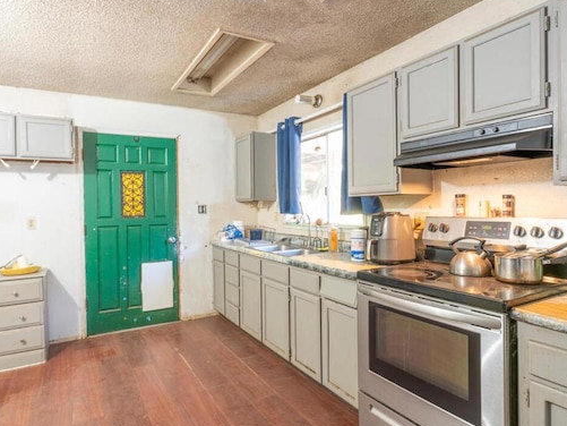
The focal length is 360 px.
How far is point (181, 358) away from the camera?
10.3 ft

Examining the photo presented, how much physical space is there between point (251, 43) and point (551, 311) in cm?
253

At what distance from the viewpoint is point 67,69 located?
117 inches

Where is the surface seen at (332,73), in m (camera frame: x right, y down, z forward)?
(0.43, -1.25, 3.23)

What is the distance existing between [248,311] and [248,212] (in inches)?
58.3

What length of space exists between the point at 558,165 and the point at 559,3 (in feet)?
2.26

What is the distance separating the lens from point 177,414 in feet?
7.54

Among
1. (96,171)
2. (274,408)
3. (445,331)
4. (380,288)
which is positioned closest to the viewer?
(445,331)

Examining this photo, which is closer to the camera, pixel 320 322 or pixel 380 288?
pixel 380 288

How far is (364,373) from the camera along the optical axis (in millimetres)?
2056

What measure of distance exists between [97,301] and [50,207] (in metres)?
1.08

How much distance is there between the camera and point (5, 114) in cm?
307

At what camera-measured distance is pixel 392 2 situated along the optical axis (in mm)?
2140

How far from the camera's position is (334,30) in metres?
2.43

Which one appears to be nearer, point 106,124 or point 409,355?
point 409,355

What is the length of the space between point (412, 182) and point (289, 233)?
1.81 meters

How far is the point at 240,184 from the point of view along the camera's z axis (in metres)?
4.36

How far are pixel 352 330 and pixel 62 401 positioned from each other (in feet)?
6.72

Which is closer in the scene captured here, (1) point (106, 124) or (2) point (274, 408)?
(2) point (274, 408)

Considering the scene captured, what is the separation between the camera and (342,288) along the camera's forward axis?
228 cm

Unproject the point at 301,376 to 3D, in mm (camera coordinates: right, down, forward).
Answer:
(136, 1262, 2803)

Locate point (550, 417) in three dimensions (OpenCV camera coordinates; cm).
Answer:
(96, 73, 135)

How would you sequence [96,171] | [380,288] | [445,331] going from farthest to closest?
[96,171], [380,288], [445,331]
